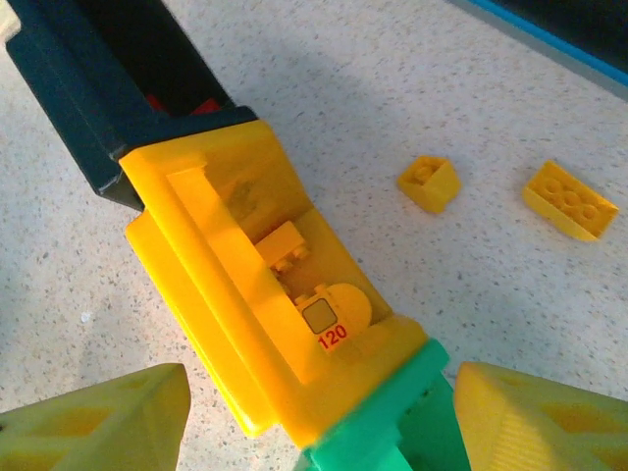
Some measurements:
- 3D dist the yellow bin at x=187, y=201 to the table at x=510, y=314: 25.5 centimetres
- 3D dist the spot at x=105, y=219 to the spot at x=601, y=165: 41.6 centimetres
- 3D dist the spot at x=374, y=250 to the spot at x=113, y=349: 21.6 centimetres
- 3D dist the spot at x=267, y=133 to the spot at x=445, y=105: 21.6 centimetres
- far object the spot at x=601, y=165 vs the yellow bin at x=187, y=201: the spot at x=601, y=165
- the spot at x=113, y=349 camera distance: 29.2 centimetres
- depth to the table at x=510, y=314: 29.0 centimetres
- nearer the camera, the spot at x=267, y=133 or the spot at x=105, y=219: the spot at x=267, y=133
